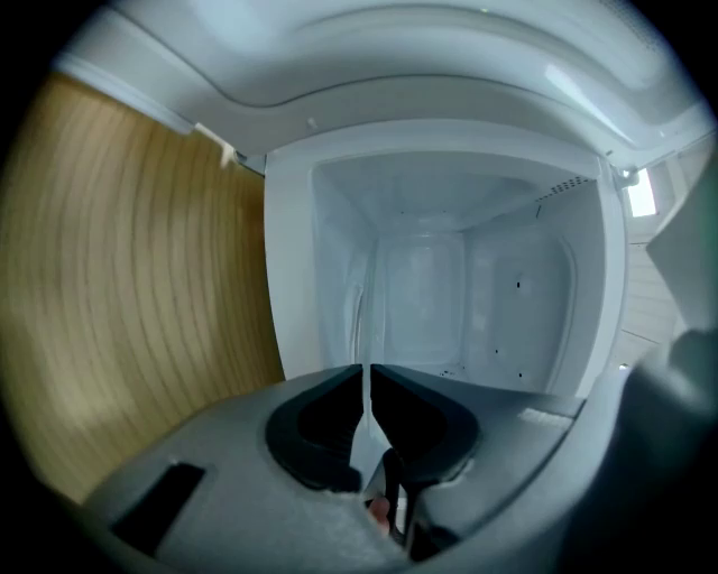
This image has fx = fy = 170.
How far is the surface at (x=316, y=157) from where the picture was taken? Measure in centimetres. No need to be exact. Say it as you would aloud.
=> Six centimetres.
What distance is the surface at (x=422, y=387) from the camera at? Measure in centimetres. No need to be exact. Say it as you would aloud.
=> Seven centimetres.
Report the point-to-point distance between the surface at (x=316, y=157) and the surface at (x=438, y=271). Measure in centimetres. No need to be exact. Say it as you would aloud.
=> Twenty-six centimetres.
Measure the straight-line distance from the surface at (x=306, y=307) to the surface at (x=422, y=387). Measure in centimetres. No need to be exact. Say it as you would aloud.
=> Seven centimetres.
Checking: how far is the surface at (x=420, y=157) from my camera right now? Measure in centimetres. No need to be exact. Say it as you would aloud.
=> Six centimetres.
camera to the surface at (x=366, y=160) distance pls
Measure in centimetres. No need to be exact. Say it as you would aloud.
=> Seven centimetres.
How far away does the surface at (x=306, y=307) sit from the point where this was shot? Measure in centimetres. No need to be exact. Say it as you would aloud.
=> Eight centimetres.
